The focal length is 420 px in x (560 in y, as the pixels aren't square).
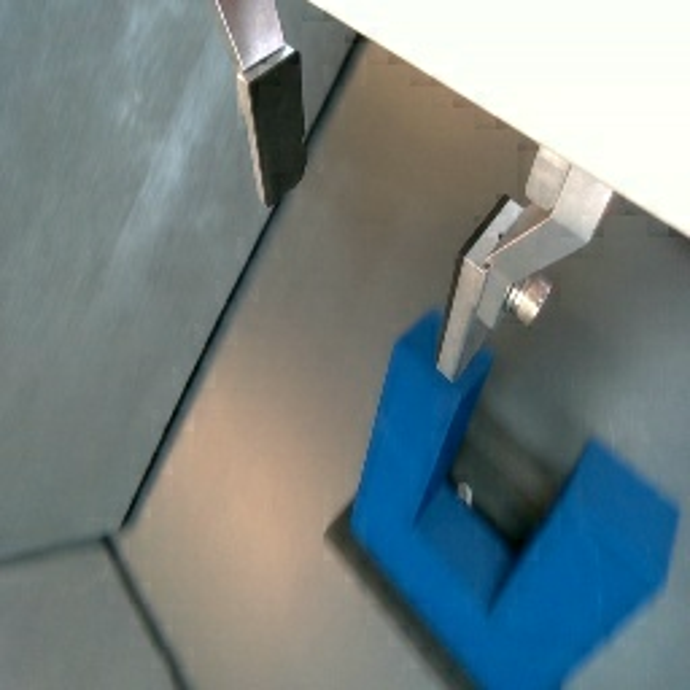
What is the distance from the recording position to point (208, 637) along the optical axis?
289 mm

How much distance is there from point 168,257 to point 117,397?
0.088 metres

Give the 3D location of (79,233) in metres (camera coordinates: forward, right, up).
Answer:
(0.285, -0.176, 0.057)

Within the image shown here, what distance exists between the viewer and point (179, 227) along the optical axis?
0.297 meters

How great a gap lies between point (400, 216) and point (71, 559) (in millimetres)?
318

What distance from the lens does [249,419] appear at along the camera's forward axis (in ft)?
0.983

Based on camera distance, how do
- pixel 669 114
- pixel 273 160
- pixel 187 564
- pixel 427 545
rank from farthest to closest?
pixel 187 564, pixel 427 545, pixel 273 160, pixel 669 114

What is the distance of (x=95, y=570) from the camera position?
0.324 metres

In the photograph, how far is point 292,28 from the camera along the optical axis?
11.36 inches

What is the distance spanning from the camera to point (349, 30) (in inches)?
11.64

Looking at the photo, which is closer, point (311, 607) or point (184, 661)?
point (311, 607)

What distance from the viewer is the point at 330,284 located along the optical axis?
0.287 m

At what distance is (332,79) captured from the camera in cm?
30.0

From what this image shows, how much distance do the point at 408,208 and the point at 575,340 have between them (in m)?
0.114

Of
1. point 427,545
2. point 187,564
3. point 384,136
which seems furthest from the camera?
point 187,564

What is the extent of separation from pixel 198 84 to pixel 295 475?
20.9cm

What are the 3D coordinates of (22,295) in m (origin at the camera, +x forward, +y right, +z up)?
(0.285, -0.215, 0.025)

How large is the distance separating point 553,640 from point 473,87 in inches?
6.02

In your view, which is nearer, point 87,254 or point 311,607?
point 311,607

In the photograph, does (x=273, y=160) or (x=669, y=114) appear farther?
(x=273, y=160)

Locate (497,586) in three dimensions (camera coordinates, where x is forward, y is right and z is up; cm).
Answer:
(18.1, 6.9, -7.9)

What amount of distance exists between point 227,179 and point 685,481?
294mm

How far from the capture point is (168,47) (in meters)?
0.276
